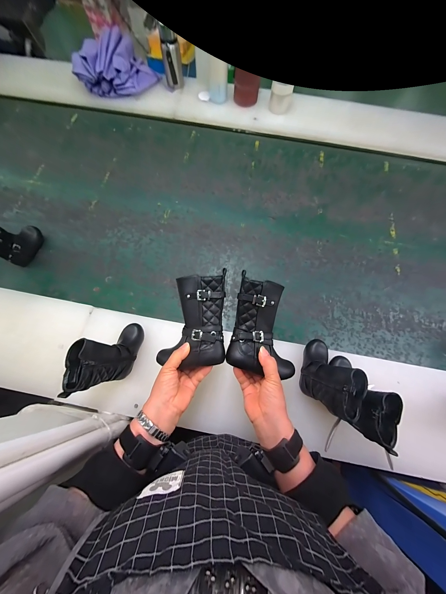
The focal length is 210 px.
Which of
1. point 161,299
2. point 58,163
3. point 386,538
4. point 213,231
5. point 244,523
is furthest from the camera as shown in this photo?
point 58,163

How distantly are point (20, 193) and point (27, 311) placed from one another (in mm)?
481

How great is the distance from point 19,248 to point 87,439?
23.98 inches

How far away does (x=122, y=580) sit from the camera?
6.03 inches

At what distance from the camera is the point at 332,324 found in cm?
63.5

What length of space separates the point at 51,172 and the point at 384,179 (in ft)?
4.228

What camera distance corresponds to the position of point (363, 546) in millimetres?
247

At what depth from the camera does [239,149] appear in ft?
2.876

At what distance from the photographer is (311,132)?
3.020ft

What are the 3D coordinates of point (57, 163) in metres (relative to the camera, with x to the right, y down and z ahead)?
(-0.631, -0.510, 0.804)

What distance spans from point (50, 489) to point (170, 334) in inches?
14.02

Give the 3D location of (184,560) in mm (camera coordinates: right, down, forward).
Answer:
(-29, 199, 159)

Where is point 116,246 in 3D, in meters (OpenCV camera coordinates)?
(-0.357, -0.168, 0.705)

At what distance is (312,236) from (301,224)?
5.9 centimetres

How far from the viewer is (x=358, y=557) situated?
24.2 centimetres

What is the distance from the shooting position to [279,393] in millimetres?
337

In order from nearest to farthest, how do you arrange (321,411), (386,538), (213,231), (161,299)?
(386,538)
(321,411)
(161,299)
(213,231)

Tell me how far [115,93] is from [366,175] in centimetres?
109.2

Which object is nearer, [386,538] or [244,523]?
[244,523]

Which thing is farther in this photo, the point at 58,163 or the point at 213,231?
the point at 58,163

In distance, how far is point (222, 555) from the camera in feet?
0.524

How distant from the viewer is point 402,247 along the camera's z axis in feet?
2.413

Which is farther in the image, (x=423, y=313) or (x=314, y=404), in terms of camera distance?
(x=423, y=313)
